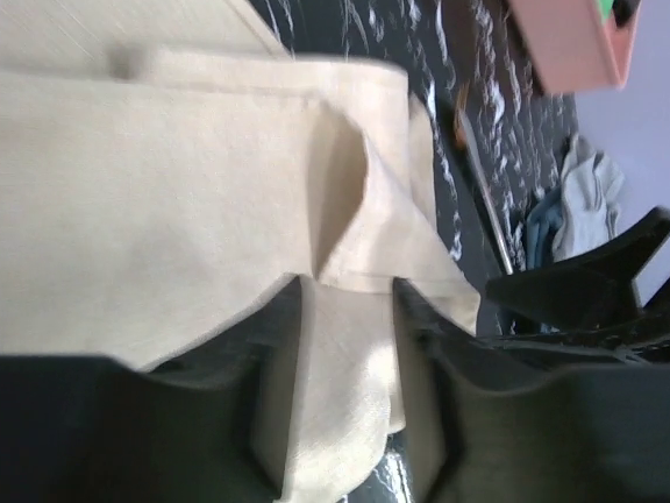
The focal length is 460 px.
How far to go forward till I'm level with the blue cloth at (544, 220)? 24.4 centimeters.
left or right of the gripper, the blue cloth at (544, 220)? Right.
